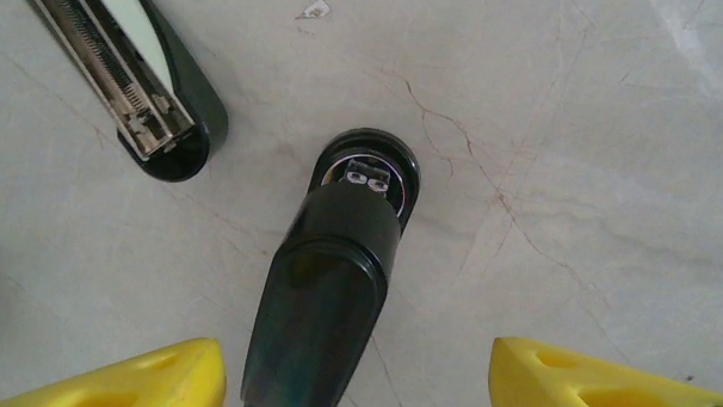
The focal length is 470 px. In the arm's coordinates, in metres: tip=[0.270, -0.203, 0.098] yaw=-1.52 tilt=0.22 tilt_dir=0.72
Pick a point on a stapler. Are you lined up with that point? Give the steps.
Stapler: at (149, 82)
Going straight down, the gripper lands at: (363, 331)
Offset right in the image ≈ -0.069 m
Offset up in the image ≈ 0.051 m
Image right, in the arm's axes = (cos(yaw), sin(yaw)) = (cos(-1.52), sin(-1.52)) = (0.051, -0.999)
Image up, in the arm's axes = (-sin(yaw), cos(yaw)) = (0.999, 0.051)
Move = offset right × image right + offset up × image up = -0.069 × (0.051, -0.999) + 0.051 × (0.999, 0.051) = (0.047, 0.072) m
New position = tip + move = (0.270, -0.203) + (0.047, 0.072) = (0.317, -0.131) m
Distance to move = √(0.047² + 0.072²) = 0.086 m
Lined up (within 0.02 m)? 0.086 ≥ 0.02, so no
